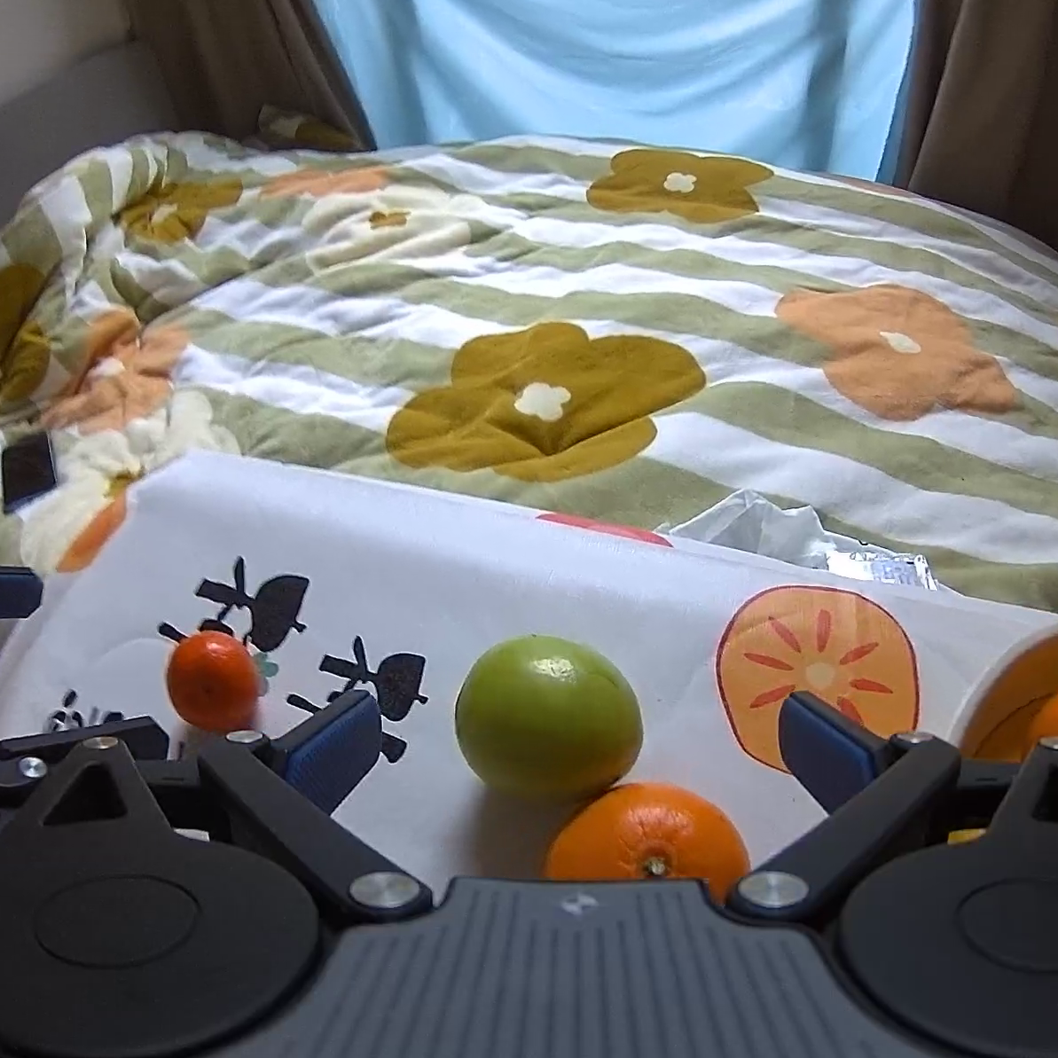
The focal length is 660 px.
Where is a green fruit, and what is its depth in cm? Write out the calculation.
Position in the image: (545, 715)
Opposite edges: (456, 708), (641, 726)
Size in pixels = √((641 − 456)² + (726 − 708)²) = 186 px
True size ≈ 5.5 cm
Depth = focal length × true size / size in pixels = 660 × 5.5 / 186 = 19.5 cm
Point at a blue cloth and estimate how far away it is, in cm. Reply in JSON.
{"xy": [791, 82], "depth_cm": 108.7}
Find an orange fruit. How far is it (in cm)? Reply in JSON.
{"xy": [644, 826], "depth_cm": 16.2}
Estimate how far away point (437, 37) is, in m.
1.133
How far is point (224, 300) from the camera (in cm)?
79.8
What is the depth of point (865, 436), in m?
0.578
